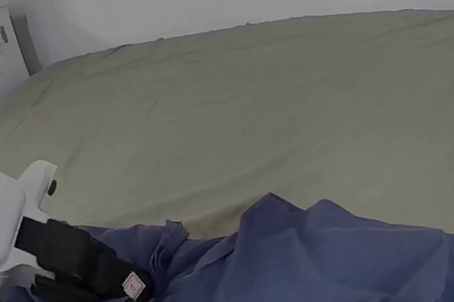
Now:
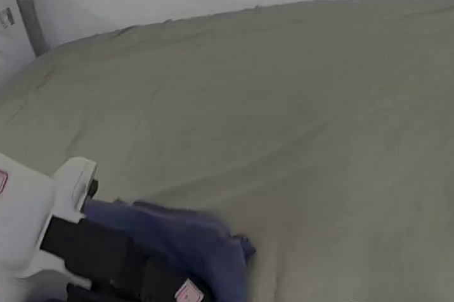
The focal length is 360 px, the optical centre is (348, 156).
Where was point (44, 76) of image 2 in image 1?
[38, 94]
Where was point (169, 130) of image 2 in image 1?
[165, 145]
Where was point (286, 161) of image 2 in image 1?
[279, 171]
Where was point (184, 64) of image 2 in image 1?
[178, 81]
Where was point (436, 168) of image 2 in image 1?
[422, 174]
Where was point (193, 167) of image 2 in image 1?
[189, 179]
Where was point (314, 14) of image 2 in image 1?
[303, 30]
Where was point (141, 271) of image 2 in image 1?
moved
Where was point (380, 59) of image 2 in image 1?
[367, 72]
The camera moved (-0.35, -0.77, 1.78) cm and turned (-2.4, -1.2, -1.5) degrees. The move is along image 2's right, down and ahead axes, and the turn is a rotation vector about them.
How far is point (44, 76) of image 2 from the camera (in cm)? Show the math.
In image 1: (38, 94)
Lens distortion: too large to triangulate
Depth by eye ≈ 79.3 cm
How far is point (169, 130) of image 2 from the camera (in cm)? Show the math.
In image 1: (165, 145)
Lens distortion: too large to triangulate
Depth by eye ≈ 46.7 cm
